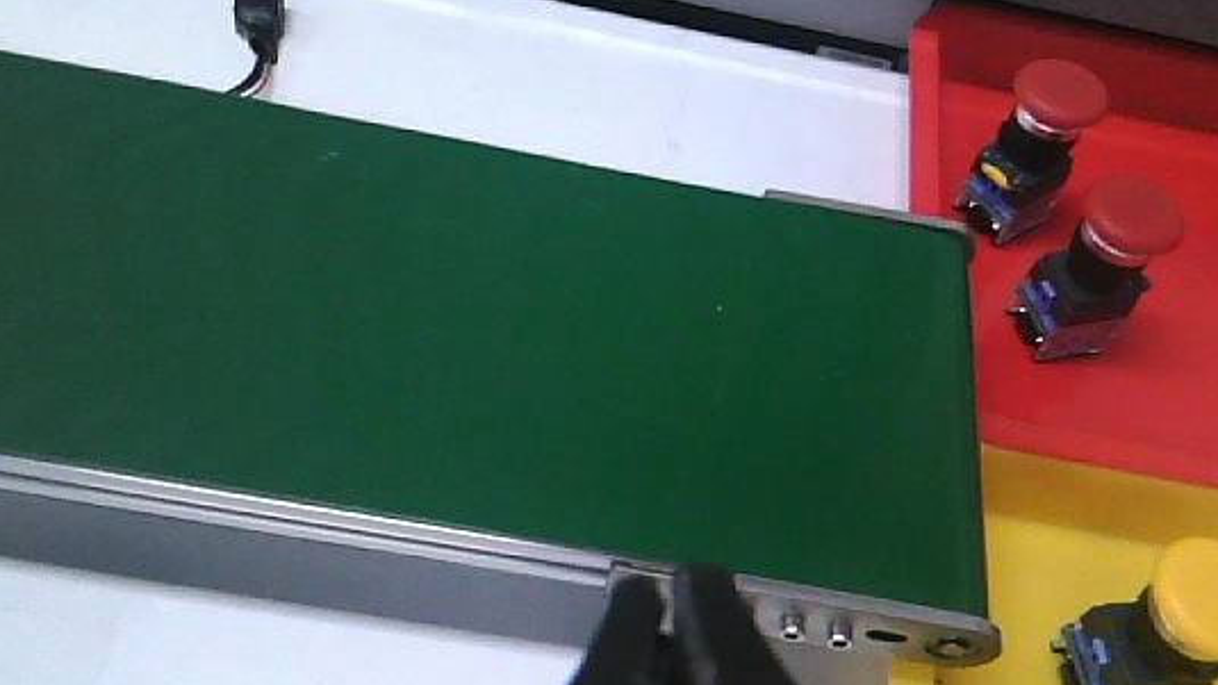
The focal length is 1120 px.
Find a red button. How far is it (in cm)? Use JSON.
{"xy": [1062, 94], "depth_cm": 44.9}
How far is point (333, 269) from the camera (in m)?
0.357
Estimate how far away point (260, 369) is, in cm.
33.2
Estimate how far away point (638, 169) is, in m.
0.502
